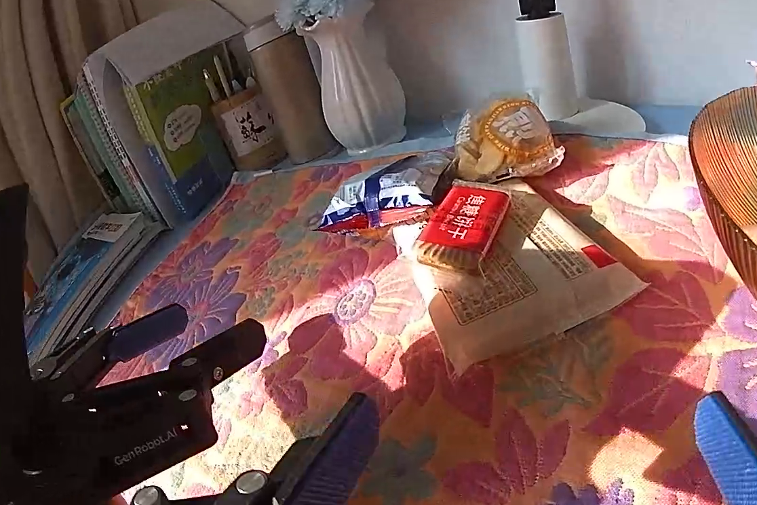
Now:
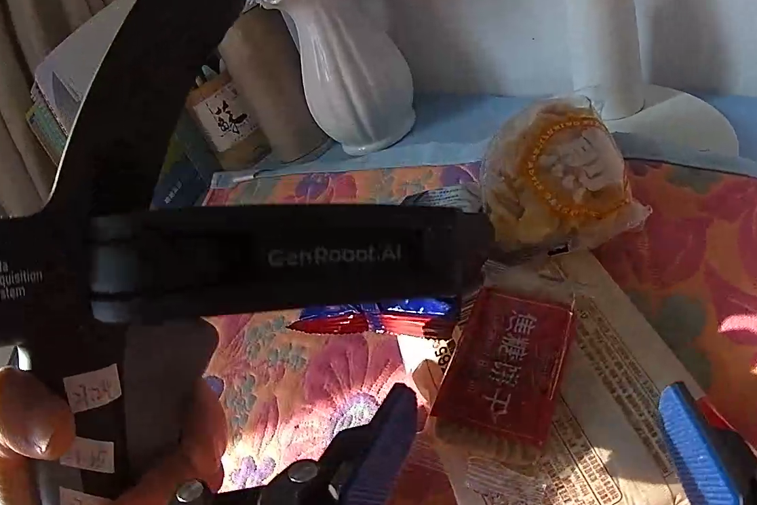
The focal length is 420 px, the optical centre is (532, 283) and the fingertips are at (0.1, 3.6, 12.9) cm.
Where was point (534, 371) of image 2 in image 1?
[482, 219]
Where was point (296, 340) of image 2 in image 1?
[312, 260]
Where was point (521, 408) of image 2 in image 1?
[471, 234]
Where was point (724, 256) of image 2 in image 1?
[622, 186]
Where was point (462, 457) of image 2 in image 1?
[432, 273]
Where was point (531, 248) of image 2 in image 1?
[485, 176]
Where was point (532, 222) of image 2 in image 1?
[486, 161]
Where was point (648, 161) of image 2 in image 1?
[571, 134]
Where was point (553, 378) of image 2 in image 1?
[494, 226]
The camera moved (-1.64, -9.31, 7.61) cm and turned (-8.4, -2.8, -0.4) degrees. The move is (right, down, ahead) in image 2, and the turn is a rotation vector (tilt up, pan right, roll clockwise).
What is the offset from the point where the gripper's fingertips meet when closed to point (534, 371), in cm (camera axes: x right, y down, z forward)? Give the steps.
Match in image 1: (482, 219)
Lens distortion: small
With the camera's turn undone = (482, 219) rotated by (8.4, 2.8, 0.4) degrees = (502, 154)
Shift in y = 154 − 371 = -217 px
Pixels from centre = 154 − 283 = -129 px
Depth = (focal length × move down − pixels from centre × move ahead) ÷ shift = (420 × (-9.31) − (-129) × 7.61) ÷ (-217) = (-3910.2 − (-981.69)) ÷ (-217) = -2928.51 ÷ (-217) = 13.5 cm
Right of the camera = (x − centre x) × depth ÷ focal length = (534 − 532) × 13.5 ÷ 420 = 0.1 cm
Down from the camera = (y − centre y) × depth ÷ focal length = (371 − 283) × 13.5 ÷ 420 = 2.8 cm
Offset = (right, down, depth) − fingertips = (0.1, 2.8, 13.5) − (0.1, 3.6, 12.9) = (0.0, -0.8, 0.6) cm
Between the fingers? maybe
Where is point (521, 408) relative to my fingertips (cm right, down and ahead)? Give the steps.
Match in image 1: (471, 234)
Lens distortion: small
With the camera's turn undone = (471, 234) rotated by (8.4, 2.8, 0.4) degrees = (491, 170)
Shift in y = 170 − 408 = -238 px
Pixels from centre = 170 − 283 = -113 px
Depth = (focal length × move down − pixels from centre × move ahead) ÷ shift = (420 × (-9.31) − (-113) × 7.61) ÷ (-238) = (-3910.2 − (-859.93)) ÷ (-238) = -3050.27 ÷ (-238) = 12.8 cm
Right of the camera = (x − centre x) × depth ÷ focal length = (521 − 532) × 12.8 ÷ 420 = -0.3 cm
Down from the camera = (y − centre y) × depth ÷ focal length = (408 − 283) × 12.8 ÷ 420 = 3.8 cm
Offset = (right, down, depth) − fingertips = (-0.3, 3.8, 12.8) − (0.1, 3.6, 12.9) = (-0.4, 0.2, -0.1) cm
Between the fingers? yes
